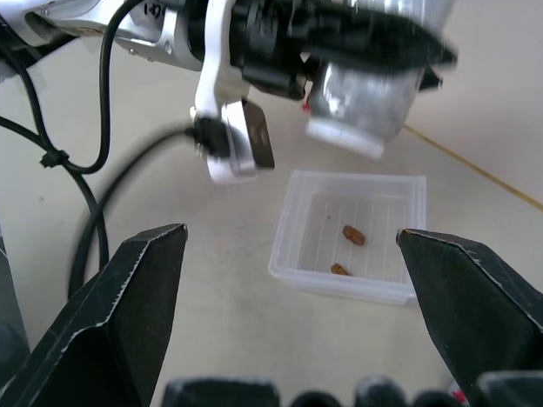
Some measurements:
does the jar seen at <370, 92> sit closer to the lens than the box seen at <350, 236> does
Yes
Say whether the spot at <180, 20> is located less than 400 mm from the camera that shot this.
Yes
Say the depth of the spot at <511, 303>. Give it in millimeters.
61 mm or so.
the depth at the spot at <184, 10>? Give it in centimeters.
It's 18.9 cm away.
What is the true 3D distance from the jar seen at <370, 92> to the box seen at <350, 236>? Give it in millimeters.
Looks like 145 mm.
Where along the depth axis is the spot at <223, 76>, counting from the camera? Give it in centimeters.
The depth is 18.2 cm.
